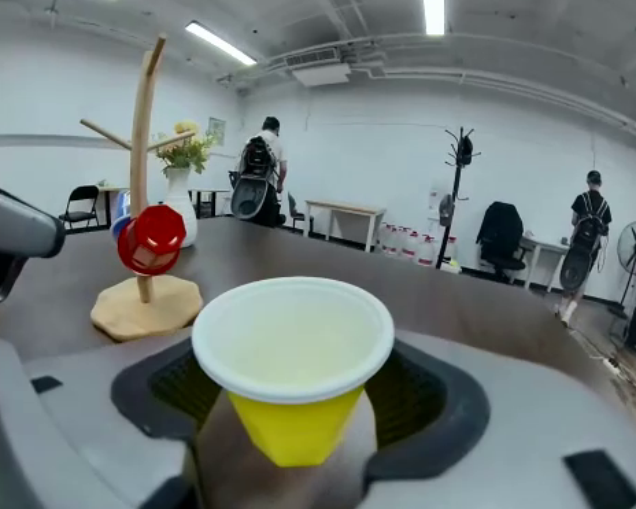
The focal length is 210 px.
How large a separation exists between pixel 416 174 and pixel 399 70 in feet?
4.87

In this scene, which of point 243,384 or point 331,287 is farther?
point 331,287

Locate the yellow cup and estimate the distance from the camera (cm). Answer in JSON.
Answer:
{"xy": [292, 338], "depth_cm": 10.0}

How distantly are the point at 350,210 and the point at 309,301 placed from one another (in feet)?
8.16

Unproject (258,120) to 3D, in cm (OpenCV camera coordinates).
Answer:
(-123.0, -281.1, 365.4)

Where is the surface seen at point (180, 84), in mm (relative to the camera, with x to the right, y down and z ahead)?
(-2343, -2862, 2348)

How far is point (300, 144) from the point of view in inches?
133.98

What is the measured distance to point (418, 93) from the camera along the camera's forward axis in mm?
2414

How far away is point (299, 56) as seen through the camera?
2186 mm

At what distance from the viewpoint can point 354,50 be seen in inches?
84.29

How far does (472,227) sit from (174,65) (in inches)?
211.17

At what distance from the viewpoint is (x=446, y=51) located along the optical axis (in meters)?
1.86

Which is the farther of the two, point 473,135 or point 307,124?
point 307,124

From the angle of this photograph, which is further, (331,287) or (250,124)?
(250,124)

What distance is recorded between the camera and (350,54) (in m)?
2.19

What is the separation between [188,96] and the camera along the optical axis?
101.27 inches

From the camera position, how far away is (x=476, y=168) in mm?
2361

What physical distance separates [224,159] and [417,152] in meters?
3.65
